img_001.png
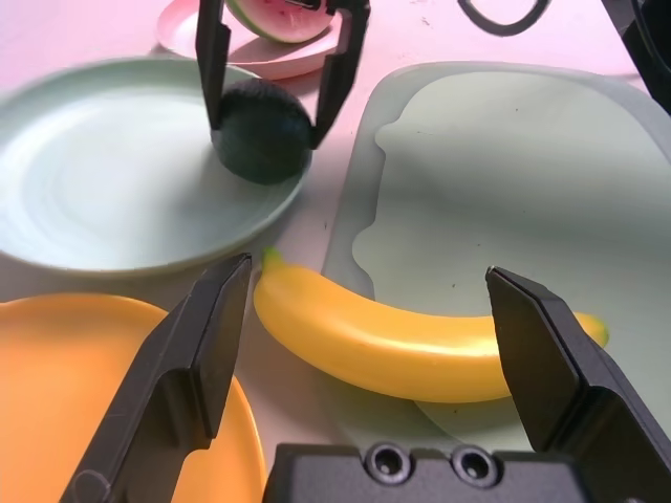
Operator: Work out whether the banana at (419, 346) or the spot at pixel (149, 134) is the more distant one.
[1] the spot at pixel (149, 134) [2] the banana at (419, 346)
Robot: 1
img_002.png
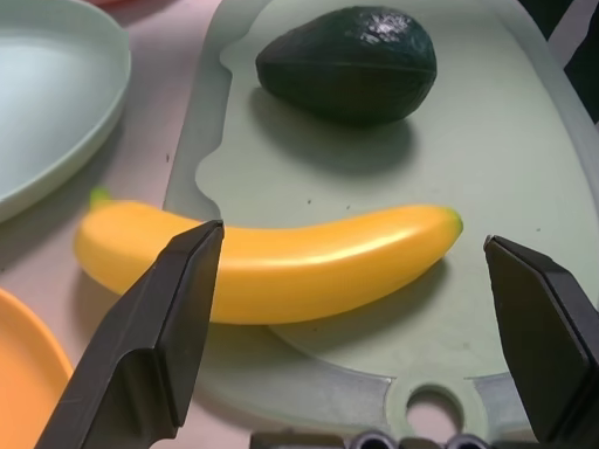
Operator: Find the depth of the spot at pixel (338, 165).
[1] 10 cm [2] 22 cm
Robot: 2
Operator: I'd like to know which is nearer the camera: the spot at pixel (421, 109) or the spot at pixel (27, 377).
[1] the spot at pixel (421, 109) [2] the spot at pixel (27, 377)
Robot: 2
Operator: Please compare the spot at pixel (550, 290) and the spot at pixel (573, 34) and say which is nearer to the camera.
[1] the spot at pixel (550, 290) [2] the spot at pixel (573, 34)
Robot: 1
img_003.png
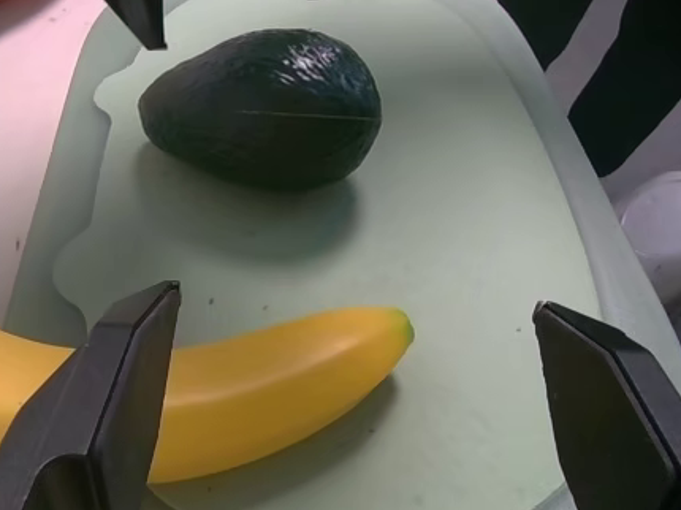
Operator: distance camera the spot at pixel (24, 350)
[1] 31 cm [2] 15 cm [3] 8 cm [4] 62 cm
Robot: 2
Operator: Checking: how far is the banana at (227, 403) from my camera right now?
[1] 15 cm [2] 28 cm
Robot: 1
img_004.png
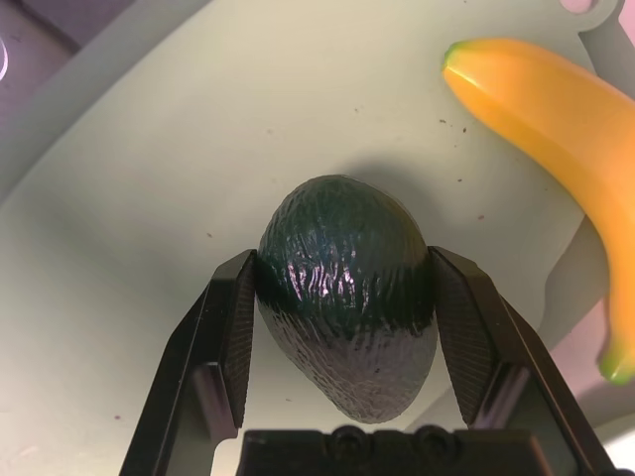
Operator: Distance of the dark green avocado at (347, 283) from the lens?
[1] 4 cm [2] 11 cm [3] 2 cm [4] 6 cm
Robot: 2
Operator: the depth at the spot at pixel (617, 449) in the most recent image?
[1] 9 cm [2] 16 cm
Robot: 2
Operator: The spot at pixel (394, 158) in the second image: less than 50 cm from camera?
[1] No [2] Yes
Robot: 2
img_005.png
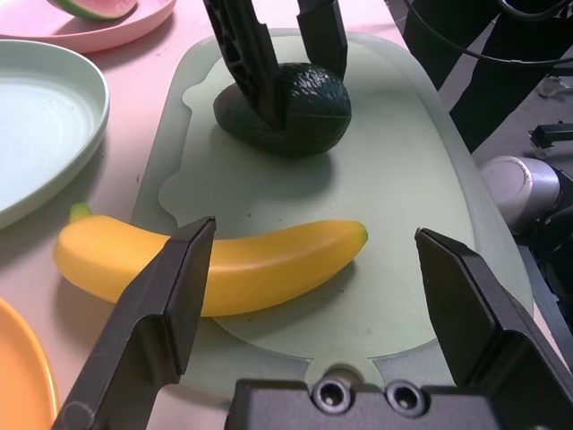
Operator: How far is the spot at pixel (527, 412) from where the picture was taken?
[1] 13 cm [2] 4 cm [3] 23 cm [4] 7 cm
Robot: 4
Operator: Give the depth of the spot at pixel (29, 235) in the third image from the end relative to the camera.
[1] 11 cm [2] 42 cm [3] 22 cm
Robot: 3
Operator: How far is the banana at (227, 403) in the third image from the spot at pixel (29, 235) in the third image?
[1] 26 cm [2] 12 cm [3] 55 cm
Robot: 2
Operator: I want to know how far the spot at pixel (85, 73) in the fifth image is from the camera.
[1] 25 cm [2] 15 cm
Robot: 1
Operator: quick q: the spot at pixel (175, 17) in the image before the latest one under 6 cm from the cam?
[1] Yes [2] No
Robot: 2
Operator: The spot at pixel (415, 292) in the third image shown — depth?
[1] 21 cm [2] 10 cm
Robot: 1
